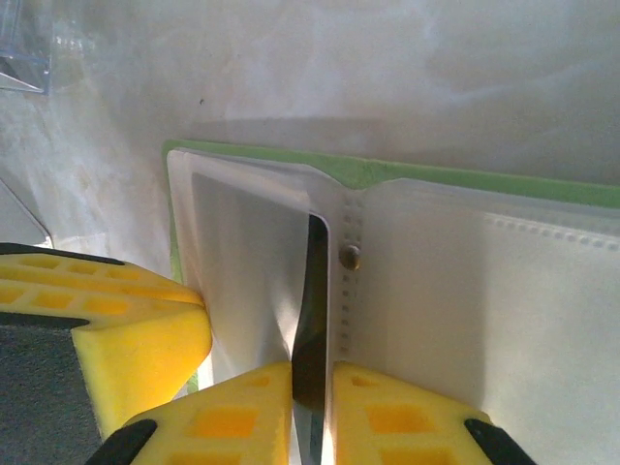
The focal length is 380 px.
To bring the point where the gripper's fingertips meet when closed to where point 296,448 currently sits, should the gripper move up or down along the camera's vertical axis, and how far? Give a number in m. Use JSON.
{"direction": "down", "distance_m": 0.020}

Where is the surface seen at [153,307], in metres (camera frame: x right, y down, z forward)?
(-0.044, 0.020, 0.106)

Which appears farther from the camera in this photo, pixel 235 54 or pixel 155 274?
pixel 155 274

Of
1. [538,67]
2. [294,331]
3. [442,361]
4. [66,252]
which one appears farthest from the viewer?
[66,252]

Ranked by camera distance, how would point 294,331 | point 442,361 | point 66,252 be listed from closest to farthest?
1. point 442,361
2. point 294,331
3. point 66,252

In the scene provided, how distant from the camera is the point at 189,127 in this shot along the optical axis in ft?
0.40

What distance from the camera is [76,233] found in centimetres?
24.2

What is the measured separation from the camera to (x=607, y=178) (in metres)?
0.05

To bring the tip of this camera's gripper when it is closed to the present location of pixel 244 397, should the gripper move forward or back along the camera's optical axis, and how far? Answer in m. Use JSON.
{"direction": "back", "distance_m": 0.022}

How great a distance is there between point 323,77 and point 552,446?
8.3cm

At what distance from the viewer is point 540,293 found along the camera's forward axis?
0.06 m

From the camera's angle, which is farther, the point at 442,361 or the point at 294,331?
the point at 294,331

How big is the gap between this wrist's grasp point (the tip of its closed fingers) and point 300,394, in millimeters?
5

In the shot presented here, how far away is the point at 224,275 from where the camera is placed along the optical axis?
0.12m

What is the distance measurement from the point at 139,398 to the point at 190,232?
0.181 ft

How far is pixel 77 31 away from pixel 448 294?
18.5 centimetres

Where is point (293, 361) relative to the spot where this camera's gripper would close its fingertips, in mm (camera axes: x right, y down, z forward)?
(-5, -4, 2)

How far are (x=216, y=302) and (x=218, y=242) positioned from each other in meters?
0.02

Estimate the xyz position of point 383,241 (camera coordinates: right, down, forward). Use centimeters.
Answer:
(1.5, 0.1, 8.0)

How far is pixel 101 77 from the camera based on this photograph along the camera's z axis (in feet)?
0.52

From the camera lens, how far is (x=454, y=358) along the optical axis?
0.244 feet

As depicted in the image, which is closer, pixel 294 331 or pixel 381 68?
pixel 381 68

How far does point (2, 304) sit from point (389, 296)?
0.291 feet

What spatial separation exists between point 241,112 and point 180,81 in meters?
0.03

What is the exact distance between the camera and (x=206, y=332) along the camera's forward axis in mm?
117

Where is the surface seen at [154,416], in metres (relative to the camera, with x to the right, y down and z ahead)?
(-0.027, 0.031, 0.065)

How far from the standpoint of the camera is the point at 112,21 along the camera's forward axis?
13.9cm
